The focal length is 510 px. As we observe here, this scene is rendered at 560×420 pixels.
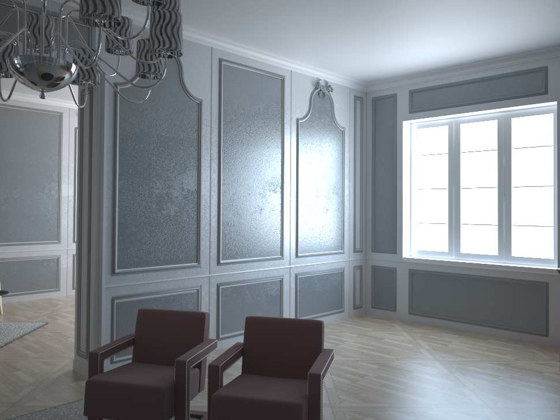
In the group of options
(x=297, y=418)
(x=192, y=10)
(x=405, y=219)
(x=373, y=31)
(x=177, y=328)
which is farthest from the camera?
(x=405, y=219)

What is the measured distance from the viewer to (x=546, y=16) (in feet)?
12.9

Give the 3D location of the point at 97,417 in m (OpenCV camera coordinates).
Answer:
(-0.92, 1.05, 2.61)

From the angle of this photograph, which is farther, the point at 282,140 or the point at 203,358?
the point at 282,140

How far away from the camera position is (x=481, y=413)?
10.4ft

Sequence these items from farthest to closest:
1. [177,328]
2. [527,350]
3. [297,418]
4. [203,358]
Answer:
[527,350], [177,328], [203,358], [297,418]

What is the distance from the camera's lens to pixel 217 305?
454 centimetres

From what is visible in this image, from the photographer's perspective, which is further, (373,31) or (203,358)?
(373,31)

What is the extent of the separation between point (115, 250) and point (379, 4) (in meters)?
2.66

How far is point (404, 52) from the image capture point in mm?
4880

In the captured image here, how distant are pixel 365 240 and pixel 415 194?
811 mm

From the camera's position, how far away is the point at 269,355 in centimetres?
286

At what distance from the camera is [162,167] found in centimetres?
412

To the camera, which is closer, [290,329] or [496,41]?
[290,329]

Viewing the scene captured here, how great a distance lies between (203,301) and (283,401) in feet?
7.11

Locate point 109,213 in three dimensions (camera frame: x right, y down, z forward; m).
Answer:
(-1.27, 0.03, 3.79)

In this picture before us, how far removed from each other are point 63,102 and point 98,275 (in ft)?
14.1

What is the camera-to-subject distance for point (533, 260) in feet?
16.5

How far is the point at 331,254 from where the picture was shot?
5.70 m

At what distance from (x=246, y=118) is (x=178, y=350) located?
2438mm

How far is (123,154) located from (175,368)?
1.86m

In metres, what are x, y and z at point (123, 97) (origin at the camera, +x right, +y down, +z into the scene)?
(-0.62, -0.45, 2.02)

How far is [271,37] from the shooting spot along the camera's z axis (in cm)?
447
